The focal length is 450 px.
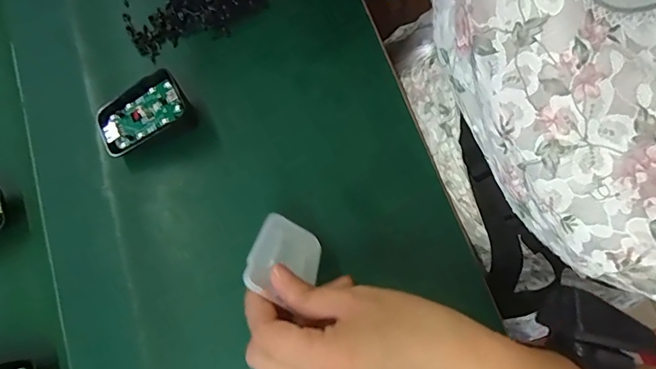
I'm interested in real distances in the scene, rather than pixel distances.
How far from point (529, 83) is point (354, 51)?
24.0 cm

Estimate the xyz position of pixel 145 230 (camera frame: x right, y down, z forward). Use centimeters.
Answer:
(-15.0, 3.7, 37.1)

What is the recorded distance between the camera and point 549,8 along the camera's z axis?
0.210 meters

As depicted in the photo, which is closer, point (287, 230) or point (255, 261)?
point (255, 261)

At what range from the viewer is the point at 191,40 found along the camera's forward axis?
0.386m

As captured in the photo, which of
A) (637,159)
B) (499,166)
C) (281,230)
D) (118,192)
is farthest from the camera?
(118,192)

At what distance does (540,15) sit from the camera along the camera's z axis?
212 mm

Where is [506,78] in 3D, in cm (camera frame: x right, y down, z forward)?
(8.6, -5.1, 21.8)

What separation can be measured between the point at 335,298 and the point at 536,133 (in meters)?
0.133

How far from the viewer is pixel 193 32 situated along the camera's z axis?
1.271 ft

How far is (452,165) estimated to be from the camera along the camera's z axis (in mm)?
352

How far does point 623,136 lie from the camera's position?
0.192 m

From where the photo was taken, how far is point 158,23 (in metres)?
0.385

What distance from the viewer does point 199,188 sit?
39.4 cm

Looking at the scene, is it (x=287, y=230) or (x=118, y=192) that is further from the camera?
(x=118, y=192)

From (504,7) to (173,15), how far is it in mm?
281

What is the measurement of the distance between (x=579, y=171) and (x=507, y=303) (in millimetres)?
196

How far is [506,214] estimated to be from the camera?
33.6 cm

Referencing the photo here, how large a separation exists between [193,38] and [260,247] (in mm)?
210

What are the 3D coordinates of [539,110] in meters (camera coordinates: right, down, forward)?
(0.099, -0.035, 0.212)

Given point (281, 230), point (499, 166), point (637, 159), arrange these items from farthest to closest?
point (281, 230) > point (499, 166) > point (637, 159)

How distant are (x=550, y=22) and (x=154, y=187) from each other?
1.007ft

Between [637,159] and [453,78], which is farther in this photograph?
[453,78]
